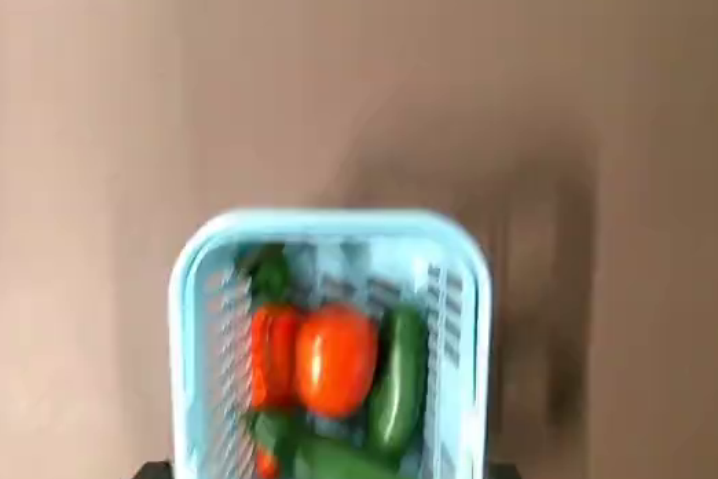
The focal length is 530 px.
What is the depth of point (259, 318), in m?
0.452
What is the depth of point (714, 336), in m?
0.496
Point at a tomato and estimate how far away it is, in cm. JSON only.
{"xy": [336, 348], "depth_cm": 41.7}
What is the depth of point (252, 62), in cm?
45.0
